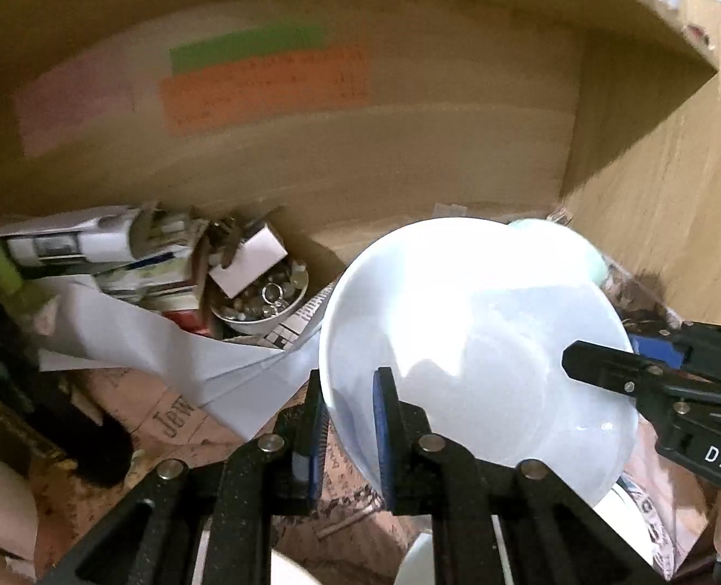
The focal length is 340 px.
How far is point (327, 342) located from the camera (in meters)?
0.118

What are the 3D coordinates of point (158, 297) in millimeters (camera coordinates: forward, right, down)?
(244, -170, 4)

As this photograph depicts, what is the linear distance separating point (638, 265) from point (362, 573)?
1.533 feet

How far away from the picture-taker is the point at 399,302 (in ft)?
0.537

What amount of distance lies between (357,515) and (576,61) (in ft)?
1.905

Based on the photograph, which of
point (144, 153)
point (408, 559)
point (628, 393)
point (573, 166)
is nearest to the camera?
point (628, 393)

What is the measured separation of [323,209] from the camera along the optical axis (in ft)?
1.220

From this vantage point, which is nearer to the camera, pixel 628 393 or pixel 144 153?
pixel 628 393

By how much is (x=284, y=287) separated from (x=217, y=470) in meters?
0.259

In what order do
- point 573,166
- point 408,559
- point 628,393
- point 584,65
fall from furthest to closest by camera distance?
point 573,166, point 584,65, point 408,559, point 628,393

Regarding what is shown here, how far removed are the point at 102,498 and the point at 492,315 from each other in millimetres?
352

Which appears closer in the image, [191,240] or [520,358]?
[520,358]

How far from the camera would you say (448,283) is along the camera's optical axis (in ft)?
0.559

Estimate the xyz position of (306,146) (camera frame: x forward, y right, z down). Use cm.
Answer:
(32.2, -5.5, -15.2)

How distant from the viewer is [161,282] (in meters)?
0.232

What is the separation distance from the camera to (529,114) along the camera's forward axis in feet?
1.178

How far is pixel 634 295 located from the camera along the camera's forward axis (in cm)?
34.1

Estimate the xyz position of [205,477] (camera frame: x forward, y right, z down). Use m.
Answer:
(0.068, -0.039, 0.046)

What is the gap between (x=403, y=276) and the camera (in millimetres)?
165

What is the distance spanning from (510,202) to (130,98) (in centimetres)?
49.7

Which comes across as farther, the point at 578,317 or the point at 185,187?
the point at 185,187

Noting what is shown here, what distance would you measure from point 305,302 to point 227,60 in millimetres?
259

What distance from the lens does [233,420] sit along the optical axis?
0.827ft
